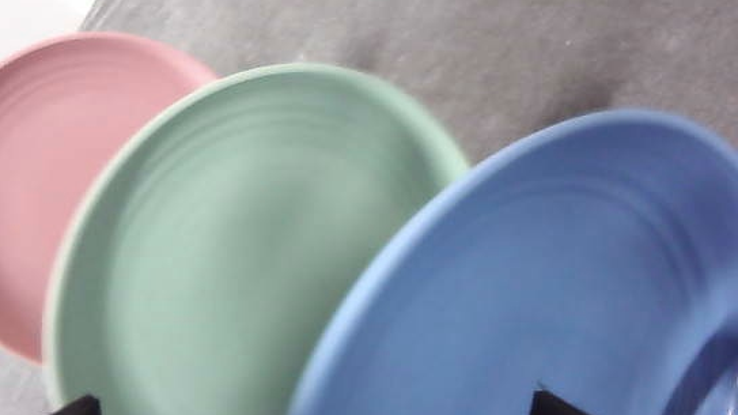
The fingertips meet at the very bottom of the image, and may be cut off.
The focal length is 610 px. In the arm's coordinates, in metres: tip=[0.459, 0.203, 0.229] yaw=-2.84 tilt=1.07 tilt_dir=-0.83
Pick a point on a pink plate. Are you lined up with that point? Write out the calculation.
Pink plate: at (31, 174)
Going straight down, the gripper lands at: (319, 413)
Error right in the picture ≈ -0.229 m
Error up in the picture ≈ 0.193 m
Picture right, in the arm's axes = (cos(yaw), sin(yaw)) = (cos(-2.84), sin(-2.84)) = (-0.955, -0.297)
Picture up, in the arm's axes = (-sin(yaw), cos(yaw)) = (0.297, -0.955)
Move = error right × picture right + error up × picture up = -0.229 × (-0.955, -0.297) + 0.193 × (0.297, -0.955) = (0.276, -0.116) m
New position = tip + move = (0.459, 0.203) + (0.276, -0.116) = (0.735, 0.087) m
Distance to move = √(0.276² + (-0.116)²) = 0.299 m
Lined up (within 0.02 m)? 0.299 ≥ 0.02, so no
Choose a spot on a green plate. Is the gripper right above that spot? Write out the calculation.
Green plate: at (209, 294)
Going straight down, the gripper lands at: (319, 413)
Error right in the picture ≈ -0.093 m
Error up in the picture ≈ 0.079 m
Picture right, in the arm's axes = (cos(yaw), sin(yaw)) = (cos(-2.84), sin(-2.84)) = (-0.955, -0.297)
Picture up, in the arm's axes = (-sin(yaw), cos(yaw)) = (0.297, -0.955)
Move = error right × picture right + error up × picture up = -0.093 × (-0.955, -0.297) + 0.079 × (0.297, -0.955) = (0.112, -0.048) m
New position = tip + move = (0.459, 0.203) + (0.112, -0.048) = (0.571, 0.155) m
Distance to move = √(0.112² + (-0.048)²) = 0.122 m
Lined up (within 0.02 m)? 0.122 ≥ 0.02, so no
